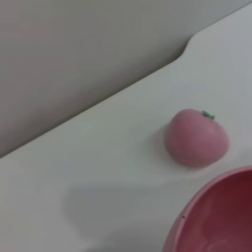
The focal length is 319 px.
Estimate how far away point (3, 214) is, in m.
0.35
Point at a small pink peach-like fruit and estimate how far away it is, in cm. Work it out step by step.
Pixel: (197, 138)
Endpoints: (182, 164), (210, 118)
Apparent size = sqrt((210 - 182)**2 + (164 - 118)**2) = 54 px
Physical size ~ 5.7 cm
Distance = focal length * physical size / apparent size = 319 * 5.7 / 54 = 33.7 cm
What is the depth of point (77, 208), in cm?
34.0
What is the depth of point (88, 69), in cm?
40.7
